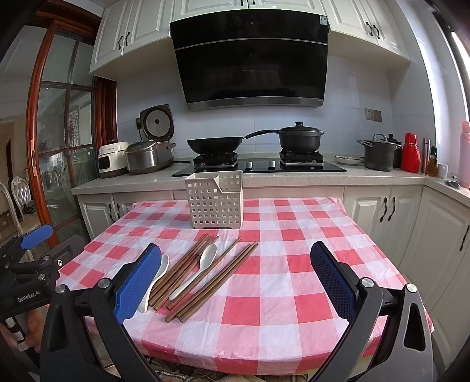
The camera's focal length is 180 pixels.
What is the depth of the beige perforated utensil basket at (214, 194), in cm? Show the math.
Physical span ≈ 14.7 cm
Edge pixels: (188, 201), (242, 199)
Span in the image = √((242 - 188)² + (201 - 199)²) = 54 px
Distance from the camera = focal length × physical span / span in the image = 180 × 14.7 / 54 = 49.0 cm
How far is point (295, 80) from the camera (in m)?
0.905
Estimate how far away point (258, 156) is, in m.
1.214
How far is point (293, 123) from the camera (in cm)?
114.8
